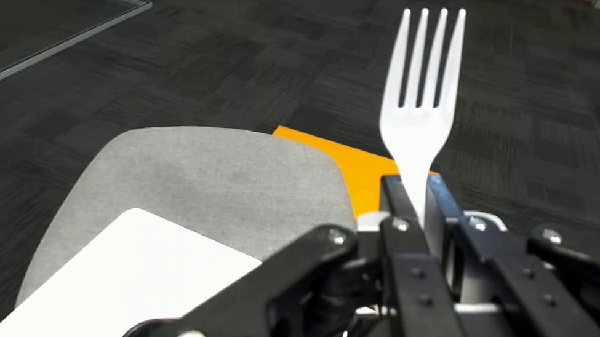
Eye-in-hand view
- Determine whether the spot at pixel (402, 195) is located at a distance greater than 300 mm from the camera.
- no
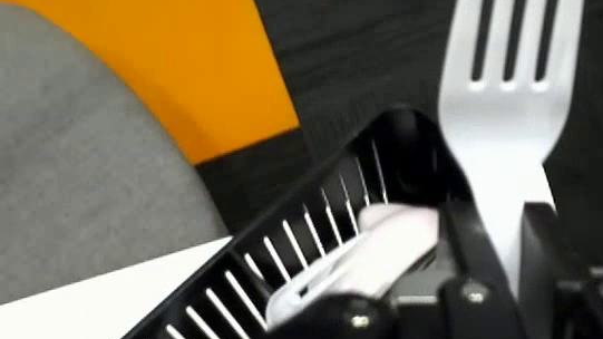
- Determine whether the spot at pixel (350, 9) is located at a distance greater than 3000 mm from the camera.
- no
